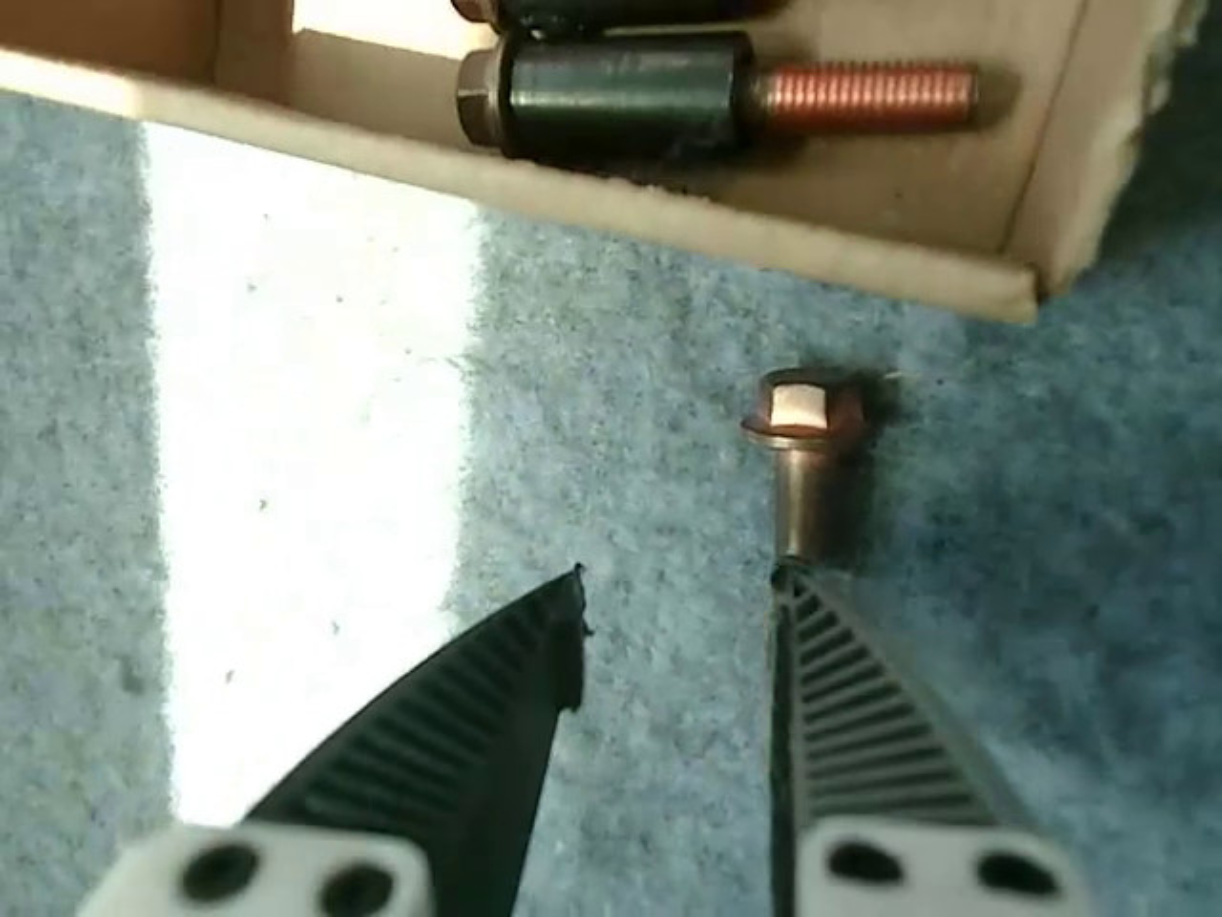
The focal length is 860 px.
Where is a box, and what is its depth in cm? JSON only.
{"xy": [978, 224], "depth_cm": 12.6}
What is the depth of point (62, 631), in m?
0.214
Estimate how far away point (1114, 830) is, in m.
0.135
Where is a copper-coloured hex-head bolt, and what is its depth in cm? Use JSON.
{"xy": [808, 419], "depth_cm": 12.7}
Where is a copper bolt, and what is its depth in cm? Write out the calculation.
Position in the image: (816, 96)
Edge pixels: (745, 101), (976, 93)
Size in the image = sqrt((976 - 745)^2 + (101 - 93)^2) = 231 px
Real size ≈ 3.0 cm
Depth = focal length * real size / size in the image = 860 * 3.0 / 231 = 11.2 cm
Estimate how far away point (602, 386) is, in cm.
15.2
